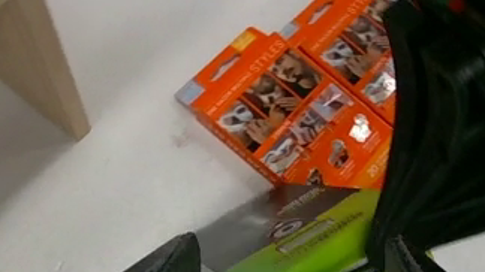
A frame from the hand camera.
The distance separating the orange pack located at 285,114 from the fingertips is 34.4cm.
